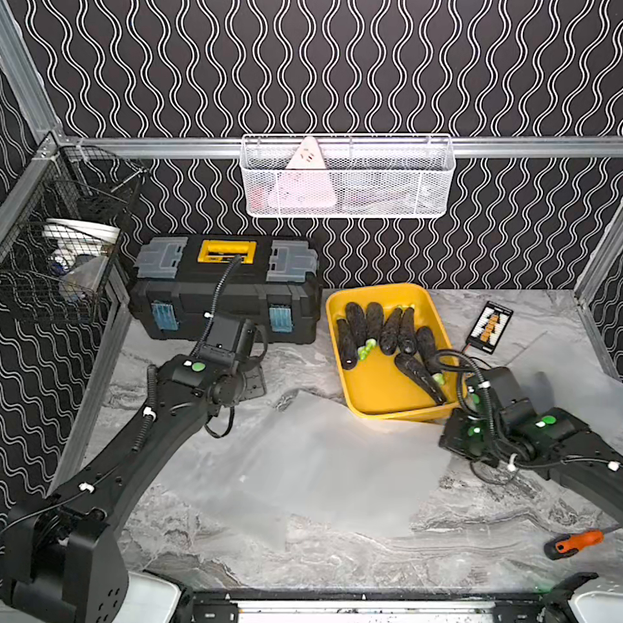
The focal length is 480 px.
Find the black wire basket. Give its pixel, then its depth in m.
(53, 265), 0.861 m
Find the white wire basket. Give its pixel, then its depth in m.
(304, 175), 0.937 m
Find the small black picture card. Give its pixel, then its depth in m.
(489, 328), 1.132 m
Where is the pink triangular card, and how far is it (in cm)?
(306, 183), 88.0 cm
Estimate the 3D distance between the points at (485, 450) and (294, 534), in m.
0.376
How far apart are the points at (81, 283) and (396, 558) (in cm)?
71.9
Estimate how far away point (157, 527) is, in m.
0.865
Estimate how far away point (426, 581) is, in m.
0.810
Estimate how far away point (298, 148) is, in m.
0.899
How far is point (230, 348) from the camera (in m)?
0.643
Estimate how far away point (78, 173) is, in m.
1.001
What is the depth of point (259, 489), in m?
0.900
